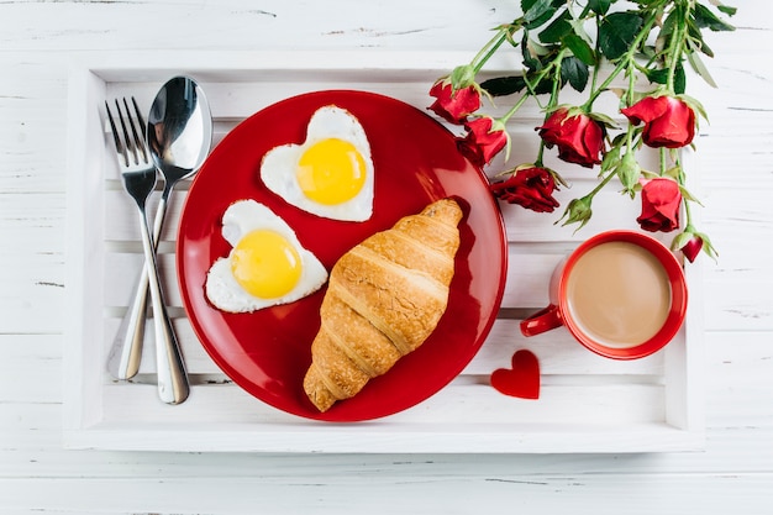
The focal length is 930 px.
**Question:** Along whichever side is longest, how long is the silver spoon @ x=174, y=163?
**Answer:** 0.243m

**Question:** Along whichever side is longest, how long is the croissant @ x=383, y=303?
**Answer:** 0.185m

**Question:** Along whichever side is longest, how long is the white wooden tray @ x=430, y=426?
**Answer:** 0.529m

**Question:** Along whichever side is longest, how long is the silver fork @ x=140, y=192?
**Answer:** 0.246m

